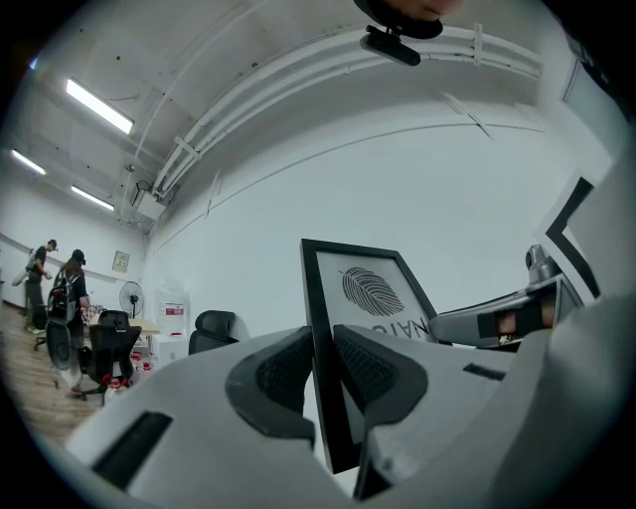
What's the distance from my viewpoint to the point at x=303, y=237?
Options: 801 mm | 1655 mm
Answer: 801 mm
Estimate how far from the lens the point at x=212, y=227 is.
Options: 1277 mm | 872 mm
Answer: 1277 mm
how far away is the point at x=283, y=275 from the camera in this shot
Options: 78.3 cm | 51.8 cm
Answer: 78.3 cm
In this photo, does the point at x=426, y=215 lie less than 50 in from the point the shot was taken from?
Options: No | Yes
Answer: Yes
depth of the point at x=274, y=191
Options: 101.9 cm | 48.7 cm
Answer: 101.9 cm
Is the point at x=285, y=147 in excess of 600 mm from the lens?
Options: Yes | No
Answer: Yes
